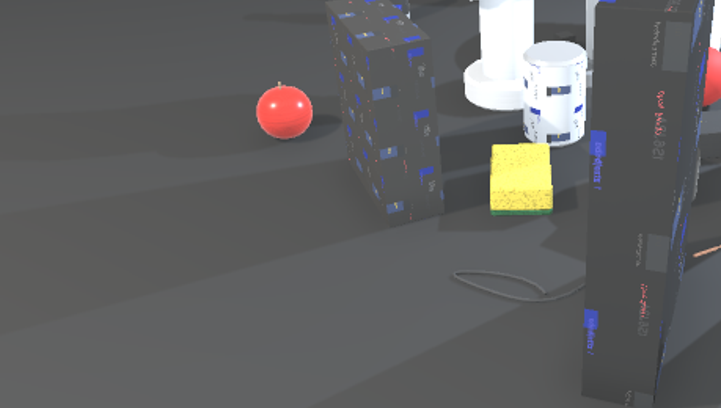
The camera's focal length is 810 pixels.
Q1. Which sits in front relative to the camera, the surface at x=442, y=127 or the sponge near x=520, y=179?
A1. Looks like the sponge near x=520, y=179.

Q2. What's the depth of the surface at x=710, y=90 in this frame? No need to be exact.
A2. 963 millimetres, roughly.

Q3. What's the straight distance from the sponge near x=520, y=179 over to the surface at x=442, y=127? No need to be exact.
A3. About 217 millimetres apart.

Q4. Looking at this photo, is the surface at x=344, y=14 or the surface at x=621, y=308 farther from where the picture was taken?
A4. the surface at x=344, y=14

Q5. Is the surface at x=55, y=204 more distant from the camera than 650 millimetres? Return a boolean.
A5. true

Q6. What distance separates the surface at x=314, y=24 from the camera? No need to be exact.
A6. 1422 millimetres, roughly.

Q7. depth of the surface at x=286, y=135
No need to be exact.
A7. Depth: 1040 millimetres.

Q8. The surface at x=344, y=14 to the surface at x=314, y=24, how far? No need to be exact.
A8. The distance is about 594 millimetres.

